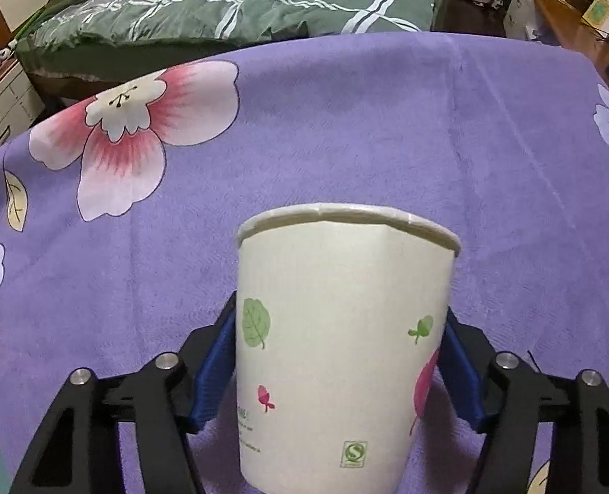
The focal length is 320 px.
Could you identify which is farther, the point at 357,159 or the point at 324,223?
the point at 357,159

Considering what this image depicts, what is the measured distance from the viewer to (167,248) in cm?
14.6

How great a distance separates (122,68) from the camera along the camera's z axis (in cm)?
71.2

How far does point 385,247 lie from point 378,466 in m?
0.063

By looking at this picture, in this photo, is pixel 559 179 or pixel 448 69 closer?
pixel 559 179

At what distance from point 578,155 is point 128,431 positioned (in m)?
0.327

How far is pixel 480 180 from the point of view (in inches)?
6.10

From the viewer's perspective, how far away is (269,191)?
155mm

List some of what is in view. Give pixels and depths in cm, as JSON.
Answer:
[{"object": "paper cup", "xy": [343, 355], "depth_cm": 7.5}]

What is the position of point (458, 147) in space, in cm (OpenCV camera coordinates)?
(9.0, -5.7, 16.3)

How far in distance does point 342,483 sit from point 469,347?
5.4 centimetres

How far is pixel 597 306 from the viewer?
0.121m

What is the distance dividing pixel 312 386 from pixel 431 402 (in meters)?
0.071

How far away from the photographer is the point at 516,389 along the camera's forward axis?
6.0 centimetres

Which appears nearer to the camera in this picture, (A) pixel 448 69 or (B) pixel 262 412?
(B) pixel 262 412

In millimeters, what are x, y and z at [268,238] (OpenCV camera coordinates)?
(-10, -2, 88)

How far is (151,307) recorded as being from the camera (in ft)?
0.441

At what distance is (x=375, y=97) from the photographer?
17.3 centimetres
